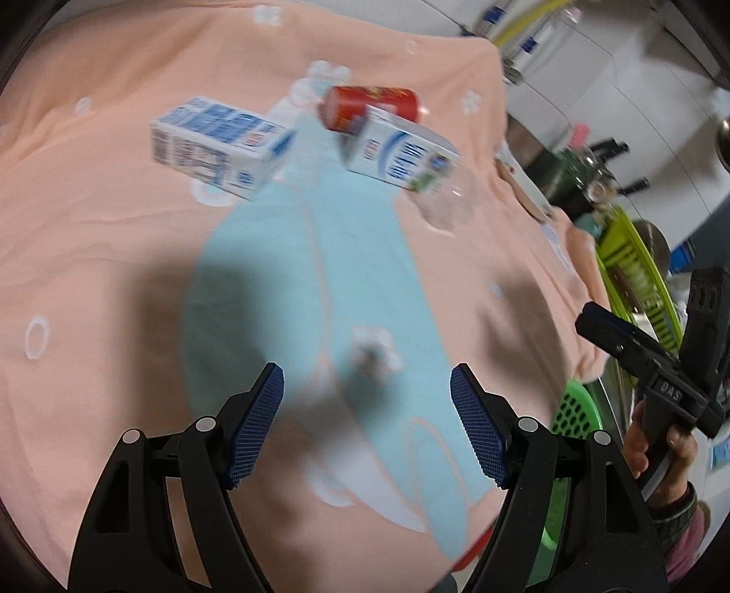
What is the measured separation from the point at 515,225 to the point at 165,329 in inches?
17.55

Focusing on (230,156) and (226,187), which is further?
(226,187)

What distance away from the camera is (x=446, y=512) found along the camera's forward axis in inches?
5.50

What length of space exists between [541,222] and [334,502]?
61.1 centimetres

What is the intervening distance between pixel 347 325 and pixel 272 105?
0.937ft

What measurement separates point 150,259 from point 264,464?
0.135 m

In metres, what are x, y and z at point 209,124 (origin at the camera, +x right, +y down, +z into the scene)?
(-0.121, -0.131, 0.162)

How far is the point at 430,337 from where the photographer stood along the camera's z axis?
0.206 metres

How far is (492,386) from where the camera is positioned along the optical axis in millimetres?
210

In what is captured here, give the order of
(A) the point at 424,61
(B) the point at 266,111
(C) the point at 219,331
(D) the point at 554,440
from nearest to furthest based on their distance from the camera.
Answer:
1. (D) the point at 554,440
2. (C) the point at 219,331
3. (B) the point at 266,111
4. (A) the point at 424,61

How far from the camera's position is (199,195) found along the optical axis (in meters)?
0.174

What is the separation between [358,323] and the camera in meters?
0.184

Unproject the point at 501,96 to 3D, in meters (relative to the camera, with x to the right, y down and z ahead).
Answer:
(0.254, -0.375, 0.389)

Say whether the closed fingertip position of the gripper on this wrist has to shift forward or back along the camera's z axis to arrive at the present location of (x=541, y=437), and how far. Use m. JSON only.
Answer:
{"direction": "back", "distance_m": 0.067}

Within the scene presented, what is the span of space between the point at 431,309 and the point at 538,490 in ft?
0.588

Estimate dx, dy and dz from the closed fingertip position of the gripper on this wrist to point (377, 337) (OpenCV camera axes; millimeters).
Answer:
(7, -7, 55)

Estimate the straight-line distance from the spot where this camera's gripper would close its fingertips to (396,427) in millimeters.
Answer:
57

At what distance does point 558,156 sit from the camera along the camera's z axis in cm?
54.4

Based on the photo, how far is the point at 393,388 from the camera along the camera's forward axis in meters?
0.172

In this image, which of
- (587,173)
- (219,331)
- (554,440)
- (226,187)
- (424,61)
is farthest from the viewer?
(587,173)

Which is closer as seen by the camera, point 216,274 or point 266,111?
point 216,274

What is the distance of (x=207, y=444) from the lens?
0.206ft

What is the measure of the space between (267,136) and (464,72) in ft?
1.259

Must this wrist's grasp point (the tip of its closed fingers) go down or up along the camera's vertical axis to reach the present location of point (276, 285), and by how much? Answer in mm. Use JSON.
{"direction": "up", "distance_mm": 41}

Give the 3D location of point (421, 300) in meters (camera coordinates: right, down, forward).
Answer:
(0.043, 0.004, 0.220)

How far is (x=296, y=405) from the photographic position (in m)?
0.140

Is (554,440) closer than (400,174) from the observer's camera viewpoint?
Yes
